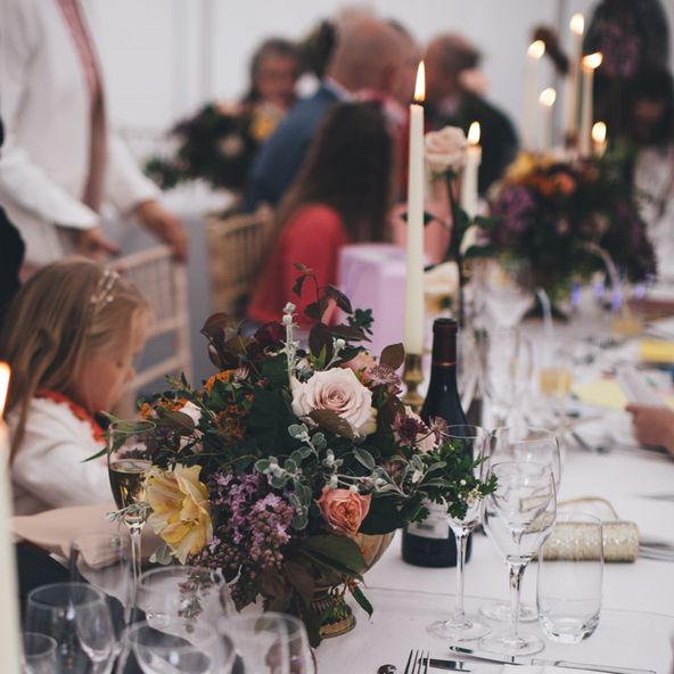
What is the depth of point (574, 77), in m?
3.925
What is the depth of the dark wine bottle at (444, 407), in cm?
206.7
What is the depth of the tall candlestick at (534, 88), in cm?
371.4
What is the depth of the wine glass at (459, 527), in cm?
190.1
